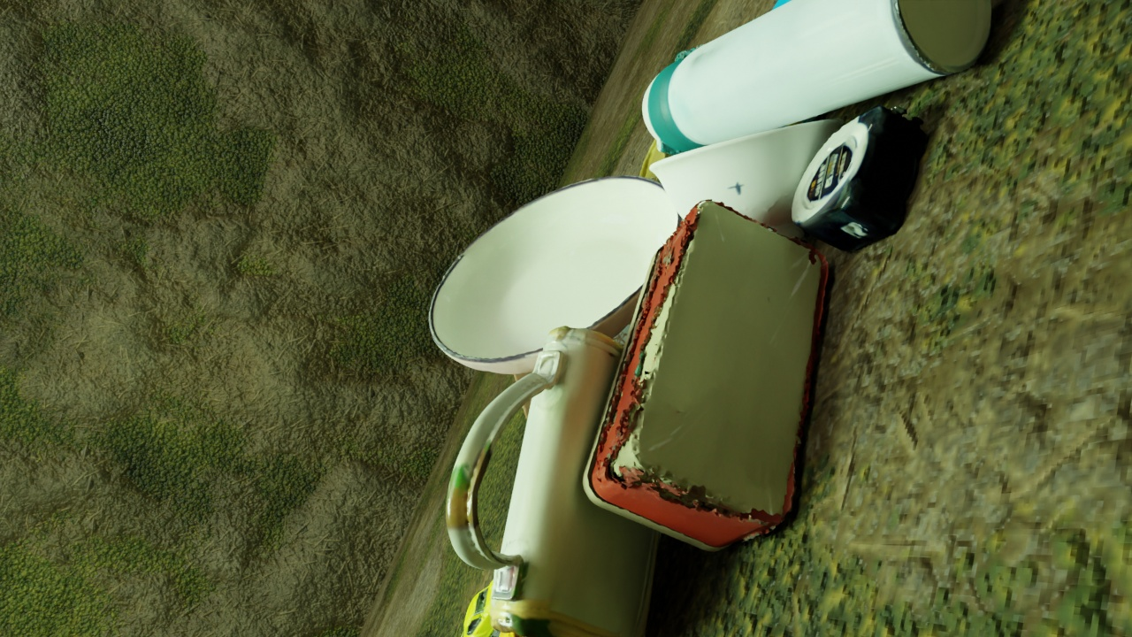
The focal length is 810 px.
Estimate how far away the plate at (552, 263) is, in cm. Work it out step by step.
Endpoints: (429, 329), (677, 220)
Actual size ~ 19.0 cm
Size in pixels = sqrt((677 - 429)**2 + (329 - 220)**2) = 271 px
Depth = focal length * actual size / size in pixels = 810 * 19.0 / 271 = 56.8 cm
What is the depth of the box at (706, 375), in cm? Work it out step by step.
Endpoints: (771, 228), (673, 537)
Actual size ~ 16.6 cm
Size in pixels = sqrt((771 - 673)**2 + (537 - 228)**2) = 324 px
Depth = focal length * actual size / size in pixels = 810 * 16.6 / 324 = 41.5 cm
